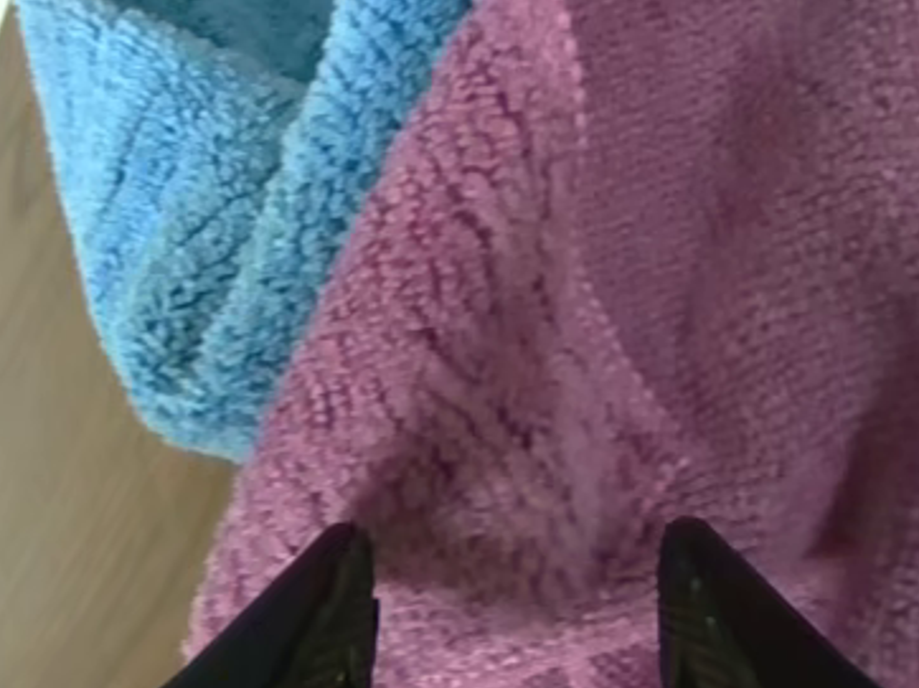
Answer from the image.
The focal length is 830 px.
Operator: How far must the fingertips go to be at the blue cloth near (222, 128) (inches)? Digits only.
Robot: 3.0
